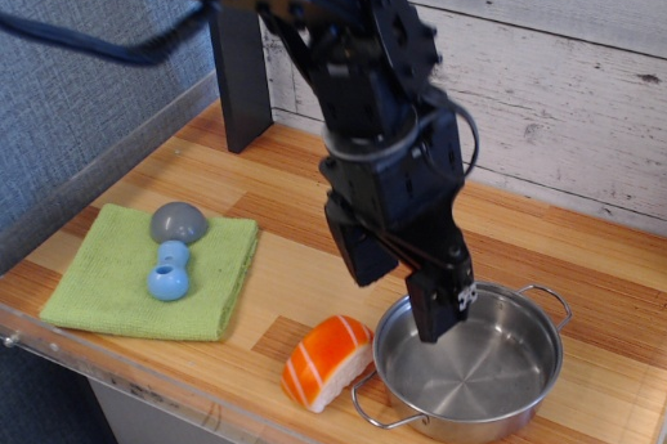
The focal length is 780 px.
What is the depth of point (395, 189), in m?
0.329
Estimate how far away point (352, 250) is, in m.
0.392
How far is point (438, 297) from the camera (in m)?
0.342
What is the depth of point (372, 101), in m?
0.295
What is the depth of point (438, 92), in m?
0.328
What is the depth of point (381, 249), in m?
0.406
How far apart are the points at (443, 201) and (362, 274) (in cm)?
7.9
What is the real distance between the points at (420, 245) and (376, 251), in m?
0.077
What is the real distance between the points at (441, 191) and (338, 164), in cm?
5.9
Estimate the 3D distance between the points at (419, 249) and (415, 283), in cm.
1.7
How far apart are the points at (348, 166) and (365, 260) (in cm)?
7.9
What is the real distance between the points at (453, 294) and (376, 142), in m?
0.074
